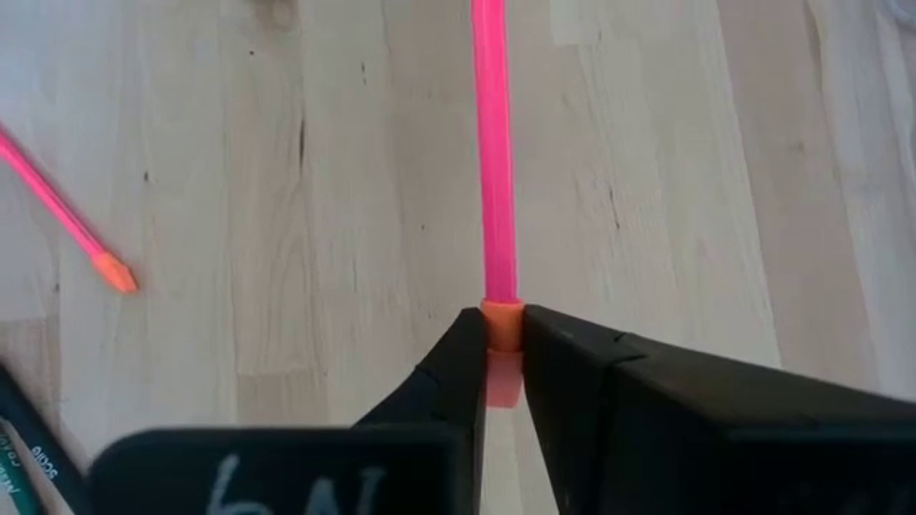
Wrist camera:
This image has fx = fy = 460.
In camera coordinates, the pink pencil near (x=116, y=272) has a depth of 24.1 cm.
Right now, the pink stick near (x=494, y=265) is 1.7 cm from the gripper tips.
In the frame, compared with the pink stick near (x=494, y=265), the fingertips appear lower.
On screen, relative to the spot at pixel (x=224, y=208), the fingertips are lower.
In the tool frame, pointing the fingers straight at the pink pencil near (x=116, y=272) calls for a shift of 19.3 cm to the left and 3.9 cm down.
